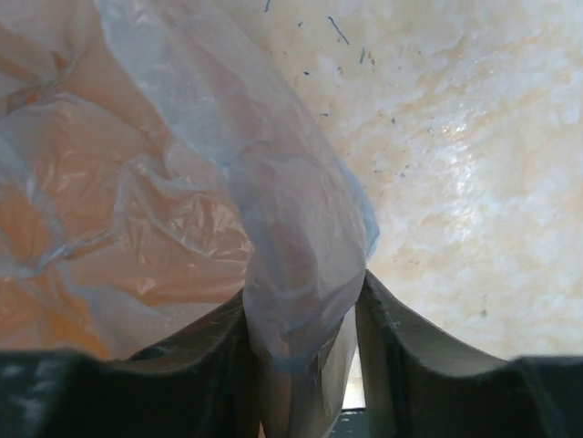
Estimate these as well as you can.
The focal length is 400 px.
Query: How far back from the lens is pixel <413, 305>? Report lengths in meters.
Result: 0.336 meters.
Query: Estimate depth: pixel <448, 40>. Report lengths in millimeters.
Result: 282 millimeters.
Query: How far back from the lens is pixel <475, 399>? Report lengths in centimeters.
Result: 4.2 centimeters.
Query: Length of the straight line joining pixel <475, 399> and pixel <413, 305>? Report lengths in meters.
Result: 0.312 meters.
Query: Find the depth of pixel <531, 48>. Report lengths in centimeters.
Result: 27.3 centimeters.
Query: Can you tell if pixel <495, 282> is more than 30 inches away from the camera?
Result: No.
